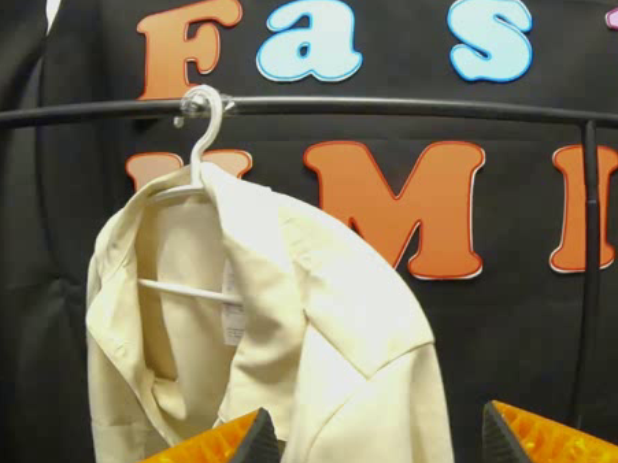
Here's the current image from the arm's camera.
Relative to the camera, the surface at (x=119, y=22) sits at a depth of 104.9cm.
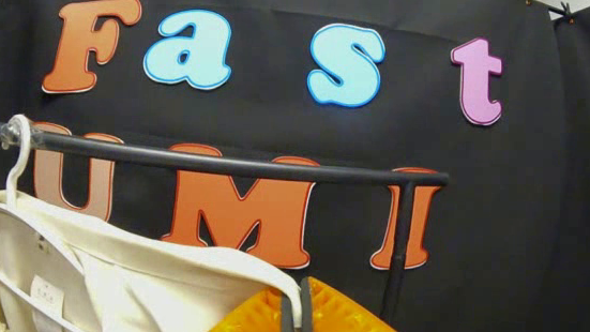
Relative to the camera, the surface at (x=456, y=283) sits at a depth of 89.1cm.
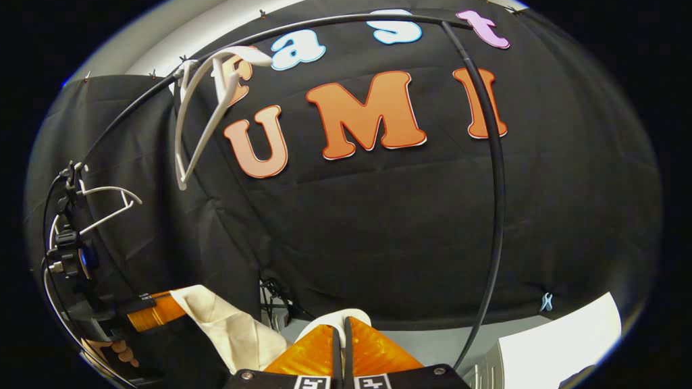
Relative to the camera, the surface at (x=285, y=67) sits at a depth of 73.5cm.
